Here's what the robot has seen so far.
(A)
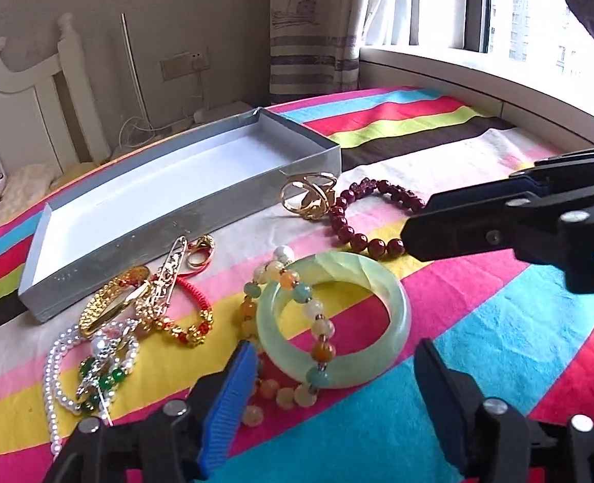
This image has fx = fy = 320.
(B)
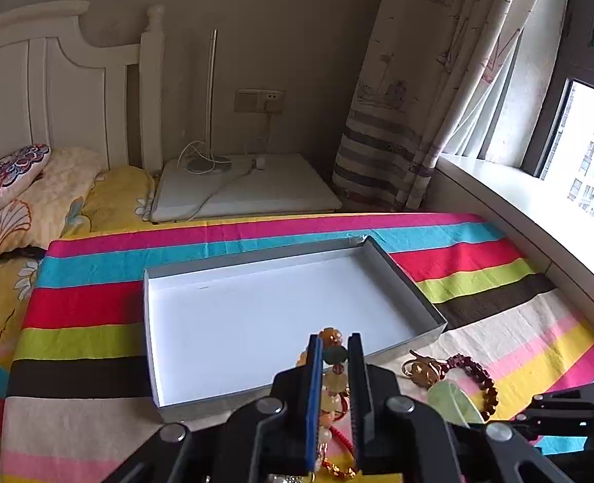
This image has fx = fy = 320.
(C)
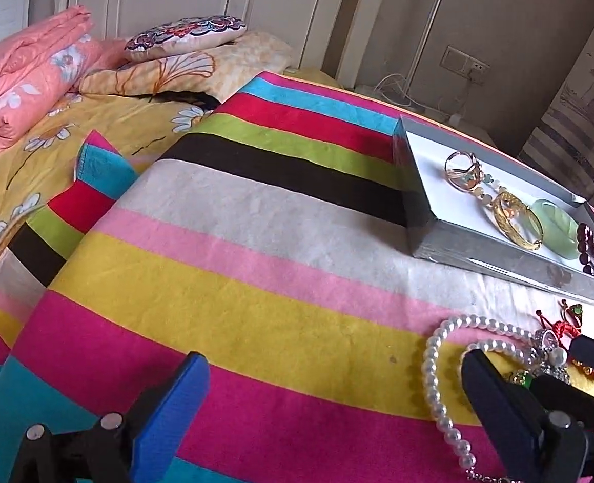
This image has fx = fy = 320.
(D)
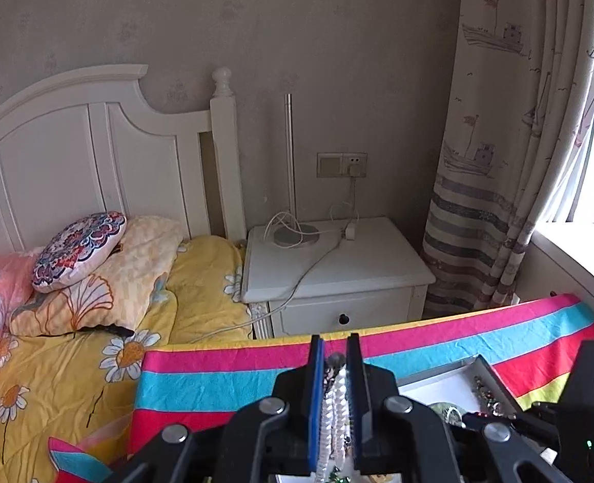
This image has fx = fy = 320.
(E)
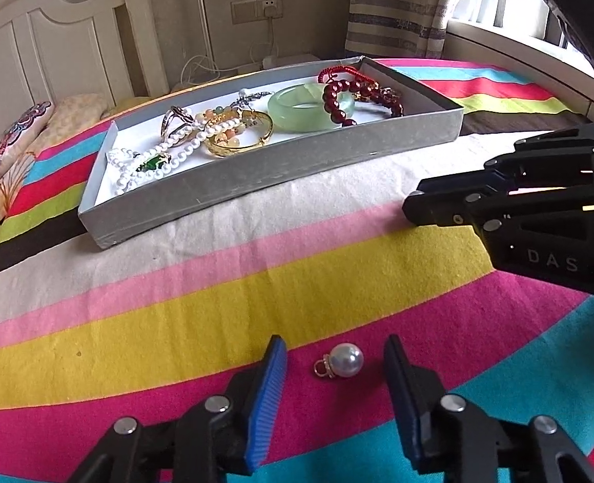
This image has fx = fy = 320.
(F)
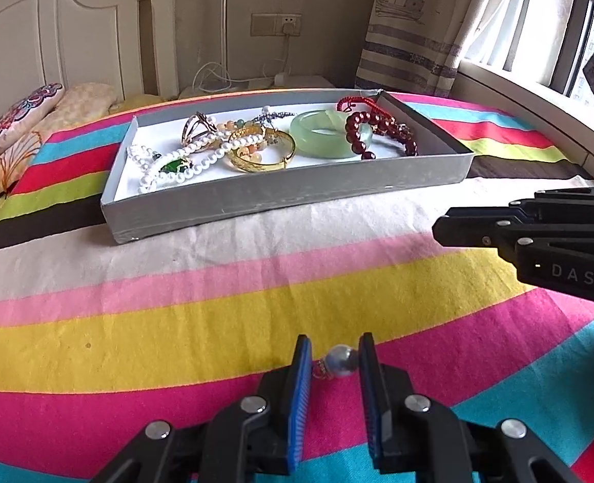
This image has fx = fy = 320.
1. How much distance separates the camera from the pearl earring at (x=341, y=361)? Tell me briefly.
Estimated at 4.4 inches.
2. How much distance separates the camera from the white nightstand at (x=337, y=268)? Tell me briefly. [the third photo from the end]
Somewhere near 34.3 inches.
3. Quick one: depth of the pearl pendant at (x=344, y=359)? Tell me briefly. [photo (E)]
Looks like 4.5 inches.
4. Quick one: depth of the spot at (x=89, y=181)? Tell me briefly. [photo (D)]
Maybe 37.7 inches.
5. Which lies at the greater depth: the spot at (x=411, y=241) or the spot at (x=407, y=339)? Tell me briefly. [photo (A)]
The spot at (x=407, y=339).
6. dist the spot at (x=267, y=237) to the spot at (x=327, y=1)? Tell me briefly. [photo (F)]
Around 43.8 inches.
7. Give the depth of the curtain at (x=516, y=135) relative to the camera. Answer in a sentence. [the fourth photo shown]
It's 25.4 inches away.
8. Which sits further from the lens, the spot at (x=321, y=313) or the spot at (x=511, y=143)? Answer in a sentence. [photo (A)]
It would be the spot at (x=511, y=143).
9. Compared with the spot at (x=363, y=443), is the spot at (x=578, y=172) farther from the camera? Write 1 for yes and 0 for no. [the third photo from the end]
1
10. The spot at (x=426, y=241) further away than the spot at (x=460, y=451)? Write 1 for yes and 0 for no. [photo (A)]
1
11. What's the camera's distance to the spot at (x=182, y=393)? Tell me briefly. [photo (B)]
Close to 9.5 inches.
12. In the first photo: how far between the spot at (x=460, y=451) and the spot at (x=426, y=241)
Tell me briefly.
Roughly 3.1 inches.
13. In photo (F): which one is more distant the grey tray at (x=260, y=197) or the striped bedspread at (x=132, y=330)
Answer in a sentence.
The grey tray is farther.
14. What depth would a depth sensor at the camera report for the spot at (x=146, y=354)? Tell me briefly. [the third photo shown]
4.8 inches, roughly.
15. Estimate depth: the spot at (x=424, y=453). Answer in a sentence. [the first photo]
Its depth is about 4.1 inches.
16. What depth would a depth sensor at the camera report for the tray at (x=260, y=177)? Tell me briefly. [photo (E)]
7.8 inches.
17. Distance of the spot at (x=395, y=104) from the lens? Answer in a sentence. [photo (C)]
It's roughly 34.8 inches from the lens.
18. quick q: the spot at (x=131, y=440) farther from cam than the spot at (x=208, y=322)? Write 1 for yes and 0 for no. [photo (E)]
0
